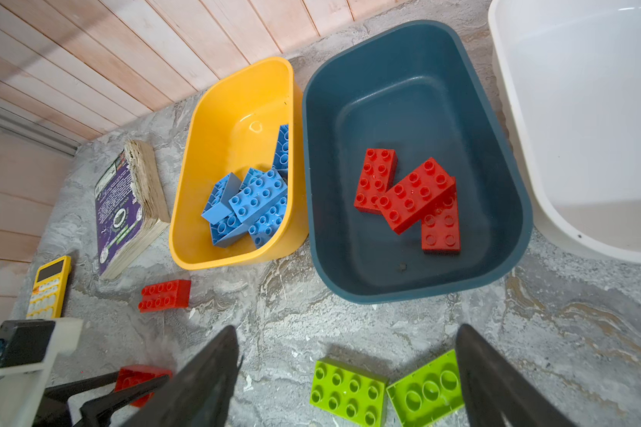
[INFO] three-part end effector move to the white container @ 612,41 (centimeters; count right and down and forward as positive): 26, -10, 21
[INFO] the lime green lego @ 346,392 distance from lens (centimeters): 21
[INFO] in-plane offset from the gripper axis to the yellow tub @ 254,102 (centimeters; use signs: + is right and down): -13, -3
[INFO] horizontal and vertical fingertip correction for the lime green lego @ 346,392 (centimeters; positive means right and down): 0, 15
